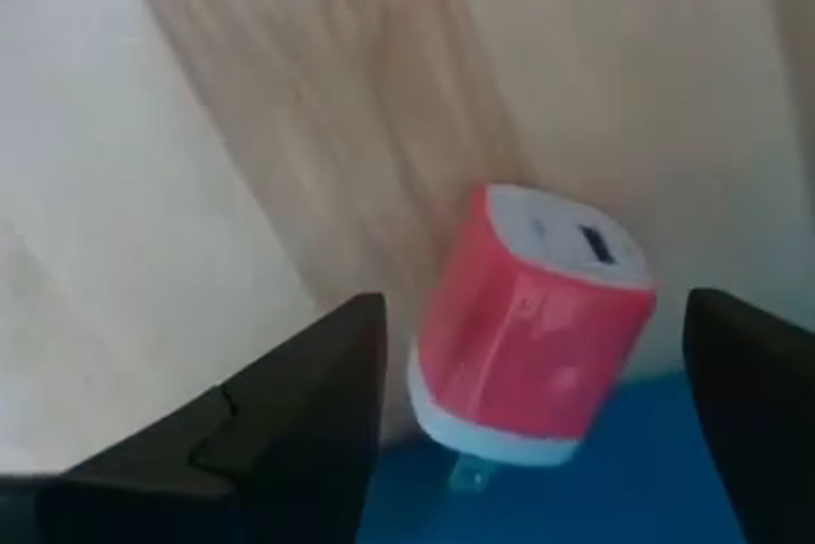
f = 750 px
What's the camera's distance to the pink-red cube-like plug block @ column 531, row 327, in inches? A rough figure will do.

about 4 in

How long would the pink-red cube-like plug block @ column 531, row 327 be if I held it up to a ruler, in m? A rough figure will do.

about 0.04 m

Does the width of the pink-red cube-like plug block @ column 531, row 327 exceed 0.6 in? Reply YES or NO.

YES

